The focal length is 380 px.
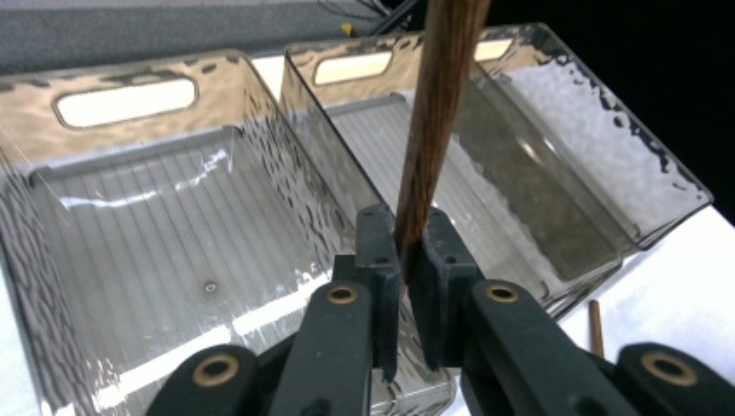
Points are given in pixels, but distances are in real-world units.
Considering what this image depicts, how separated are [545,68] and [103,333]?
0.50 metres

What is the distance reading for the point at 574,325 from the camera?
325mm

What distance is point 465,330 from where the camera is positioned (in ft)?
0.25

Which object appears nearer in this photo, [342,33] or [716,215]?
[716,215]

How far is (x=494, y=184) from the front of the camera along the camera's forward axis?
0.36 metres

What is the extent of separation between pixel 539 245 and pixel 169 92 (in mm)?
331

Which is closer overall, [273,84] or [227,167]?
[227,167]

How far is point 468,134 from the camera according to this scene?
0.37 metres

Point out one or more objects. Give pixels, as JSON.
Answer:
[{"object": "chopstick", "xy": [437, 104]}]

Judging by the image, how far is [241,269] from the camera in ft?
0.86

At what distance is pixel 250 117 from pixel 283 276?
0.13m

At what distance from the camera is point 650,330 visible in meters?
0.35

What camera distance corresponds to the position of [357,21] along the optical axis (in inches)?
61.27

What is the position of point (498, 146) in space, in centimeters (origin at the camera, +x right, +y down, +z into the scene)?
(12.0, -5.7, 34.5)

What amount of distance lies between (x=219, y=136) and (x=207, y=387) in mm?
293

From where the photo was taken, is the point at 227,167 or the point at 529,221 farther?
the point at 529,221

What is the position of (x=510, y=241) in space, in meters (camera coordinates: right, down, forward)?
(0.133, 0.031, 0.349)

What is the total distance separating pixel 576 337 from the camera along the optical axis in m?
0.32
